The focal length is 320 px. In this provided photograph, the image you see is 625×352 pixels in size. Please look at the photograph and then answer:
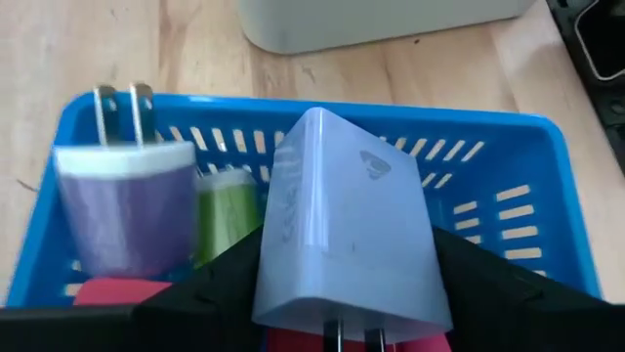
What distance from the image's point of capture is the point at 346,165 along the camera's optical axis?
8.4cm

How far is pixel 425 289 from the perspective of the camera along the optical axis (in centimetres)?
7.9

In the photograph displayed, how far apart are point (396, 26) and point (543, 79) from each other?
93mm

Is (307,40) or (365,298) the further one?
(307,40)

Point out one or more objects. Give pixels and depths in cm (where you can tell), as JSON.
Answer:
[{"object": "purple-and-white plug", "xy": [123, 204], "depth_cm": 8.3}, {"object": "pale blue charger block", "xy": [341, 230], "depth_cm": 7.4}, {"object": "blue basket", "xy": [508, 211]}]

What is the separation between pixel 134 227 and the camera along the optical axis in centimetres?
8.5

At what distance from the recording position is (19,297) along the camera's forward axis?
0.257ft

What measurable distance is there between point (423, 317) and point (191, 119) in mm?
88

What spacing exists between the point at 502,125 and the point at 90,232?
0.128m

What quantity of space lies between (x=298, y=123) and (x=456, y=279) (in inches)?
2.36

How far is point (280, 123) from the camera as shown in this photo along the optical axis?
10.4cm

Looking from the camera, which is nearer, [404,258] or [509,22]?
[404,258]

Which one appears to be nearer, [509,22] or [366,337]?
[366,337]

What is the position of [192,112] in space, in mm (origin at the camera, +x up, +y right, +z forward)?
(21, -38, 99)

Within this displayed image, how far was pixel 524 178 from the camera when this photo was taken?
0.111 meters

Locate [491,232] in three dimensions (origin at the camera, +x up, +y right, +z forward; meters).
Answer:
(-0.021, 0.071, 0.126)

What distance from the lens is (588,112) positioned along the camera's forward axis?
0.176 metres

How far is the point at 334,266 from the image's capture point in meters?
0.069
